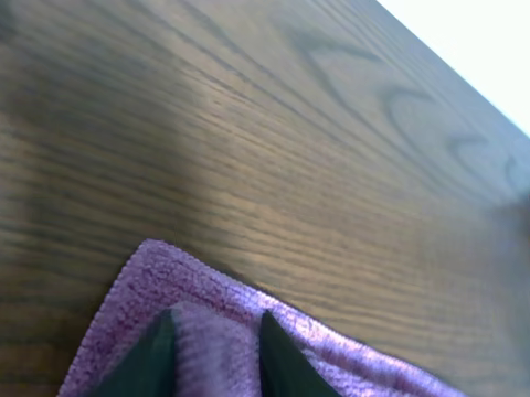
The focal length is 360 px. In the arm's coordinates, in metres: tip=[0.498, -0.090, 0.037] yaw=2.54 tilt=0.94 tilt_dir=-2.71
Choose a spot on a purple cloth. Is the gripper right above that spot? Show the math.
Purple cloth: at (167, 280)
Where the gripper would land: (140, 322)
Error right in the image: about 0.008 m
Error up in the image: about 0.014 m
Image right, in the arm's axes = (cos(yaw), sin(yaw)) = (cos(2.54), sin(2.54)) = (-0.824, 0.566)
Image up, in the arm's axes = (-sin(yaw), cos(yaw)) = (-0.566, -0.824)
Move = error right * image right + error up * image up = 0.008 * (-0.824, 0.566) + 0.014 * (-0.566, -0.824) = (-0.015, -0.007) m
Target = tip + move = (0.498, -0.090) + (-0.015, -0.007) = (0.483, -0.097) m
Distance to move = sqrt((-0.015)^2 + (-0.007)^2) = 0.017 m
Lined up (within 0.02 m)? 0.017 < 0.02, so yes
